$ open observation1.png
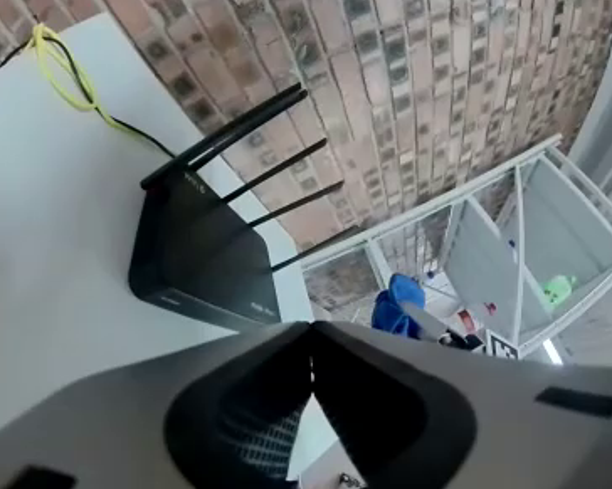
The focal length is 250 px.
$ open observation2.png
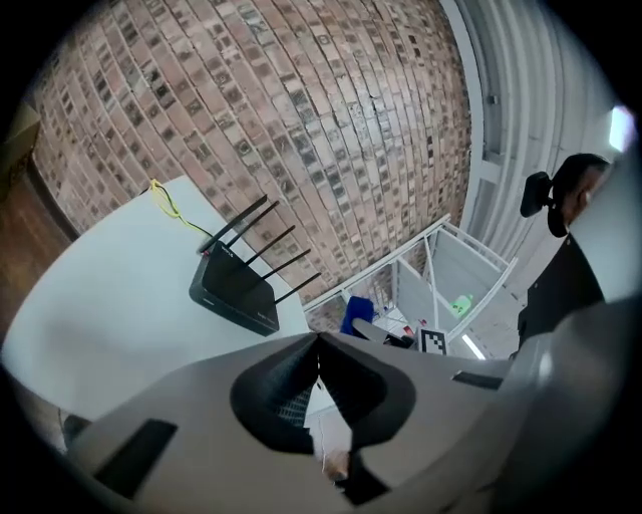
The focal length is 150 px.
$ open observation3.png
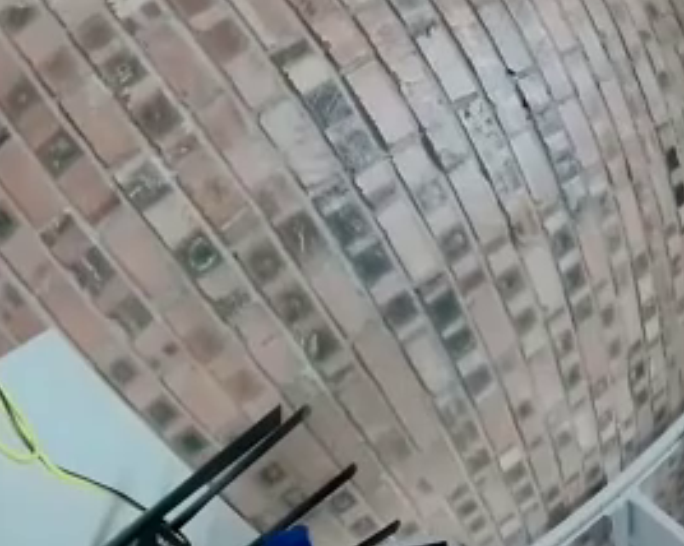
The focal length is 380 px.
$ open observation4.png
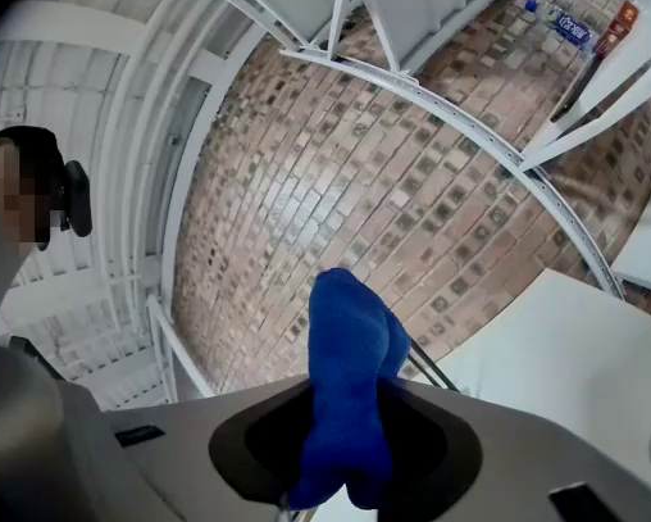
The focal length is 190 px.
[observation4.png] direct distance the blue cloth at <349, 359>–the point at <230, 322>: 1265mm
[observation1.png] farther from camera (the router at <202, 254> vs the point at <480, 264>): the point at <480, 264>
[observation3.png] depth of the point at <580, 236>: 652mm
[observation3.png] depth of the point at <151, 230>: 472mm
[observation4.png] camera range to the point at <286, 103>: 714mm
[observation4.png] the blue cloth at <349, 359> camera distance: 82mm
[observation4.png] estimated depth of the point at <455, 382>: 378mm
